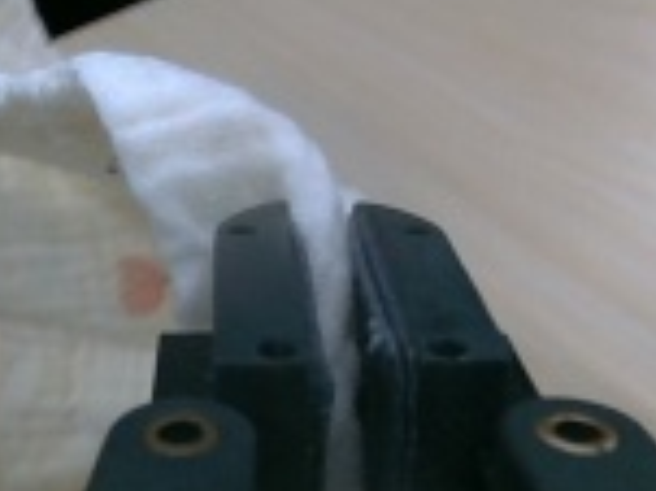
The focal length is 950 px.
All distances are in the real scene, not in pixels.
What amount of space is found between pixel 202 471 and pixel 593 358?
276 millimetres

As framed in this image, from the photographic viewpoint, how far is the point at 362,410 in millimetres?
89

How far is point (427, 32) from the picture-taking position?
50.7 cm

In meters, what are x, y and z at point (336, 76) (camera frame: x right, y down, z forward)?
(0.003, -0.087, 0.484)

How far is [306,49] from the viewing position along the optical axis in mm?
510

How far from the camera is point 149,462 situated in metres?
0.064

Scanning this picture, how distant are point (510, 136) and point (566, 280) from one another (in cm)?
9.4

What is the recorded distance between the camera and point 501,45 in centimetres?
48.6

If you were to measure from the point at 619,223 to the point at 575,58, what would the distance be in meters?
0.126

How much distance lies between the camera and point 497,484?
0.236 ft

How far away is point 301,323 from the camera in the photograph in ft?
0.267

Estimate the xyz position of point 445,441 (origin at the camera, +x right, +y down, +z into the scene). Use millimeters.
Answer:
(9, 16, 78)

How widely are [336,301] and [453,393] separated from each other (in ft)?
0.073

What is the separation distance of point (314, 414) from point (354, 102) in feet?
1.293

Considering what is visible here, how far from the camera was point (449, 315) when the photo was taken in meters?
0.084

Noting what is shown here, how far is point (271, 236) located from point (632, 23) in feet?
1.416

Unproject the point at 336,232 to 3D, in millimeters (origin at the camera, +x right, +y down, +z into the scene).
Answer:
(1, -1, 103)

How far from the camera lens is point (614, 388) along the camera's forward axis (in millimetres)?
312
